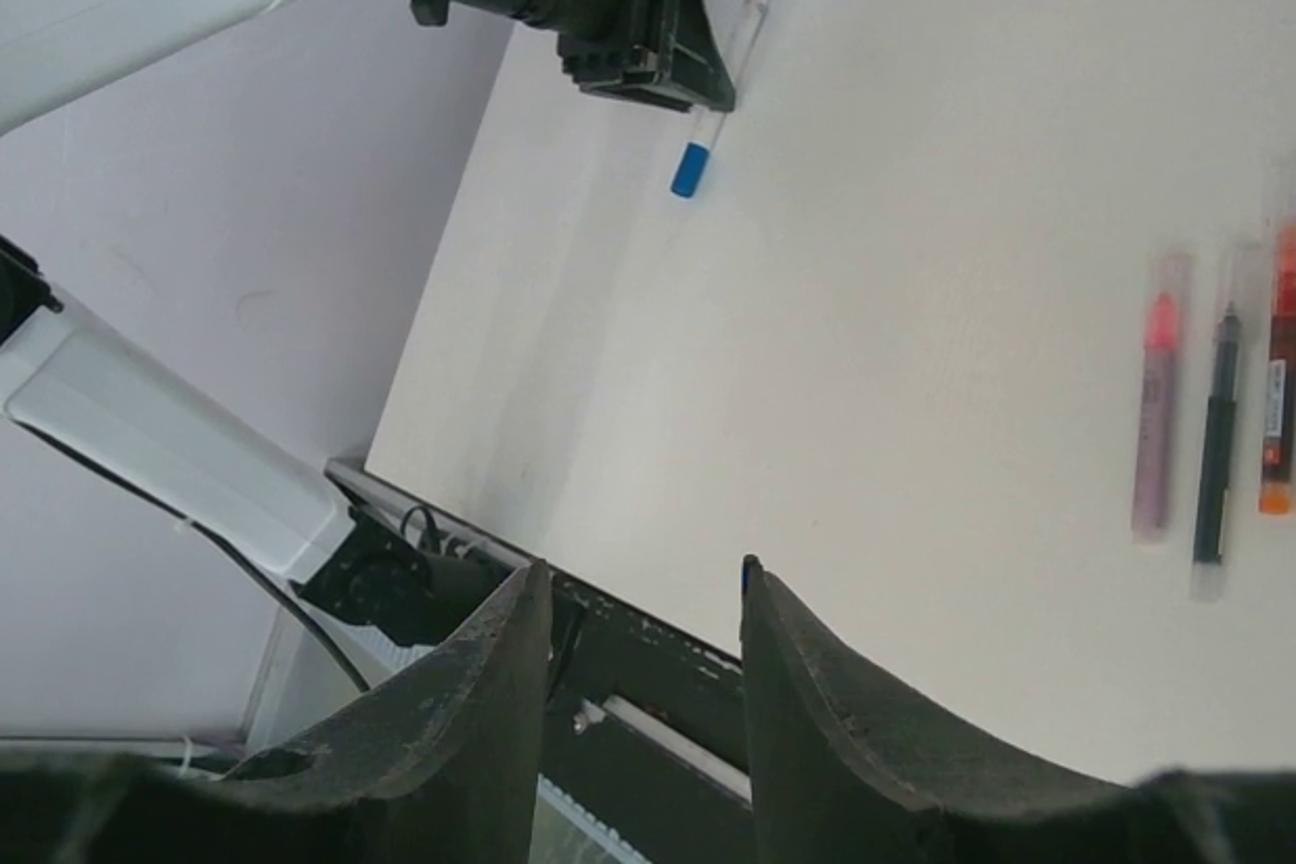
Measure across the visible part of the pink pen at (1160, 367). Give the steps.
True span ~ 12.4 cm
Opposite edges: (1146, 541), (1171, 251)
Apparent span = sqrt((1171 - 1146)**2 + (541 - 251)**2) = 291 px
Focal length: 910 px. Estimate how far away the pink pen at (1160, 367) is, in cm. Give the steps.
Depth = focal length * true span / apparent span = 910 * 12.4 / 291 = 38.8 cm
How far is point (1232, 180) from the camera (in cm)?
37.0
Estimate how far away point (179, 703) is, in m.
0.827
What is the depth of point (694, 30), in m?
0.545
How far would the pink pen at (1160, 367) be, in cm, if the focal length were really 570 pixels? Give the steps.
Depth = focal length * true span / apparent span = 570 * 12.4 / 291 = 24.3 cm
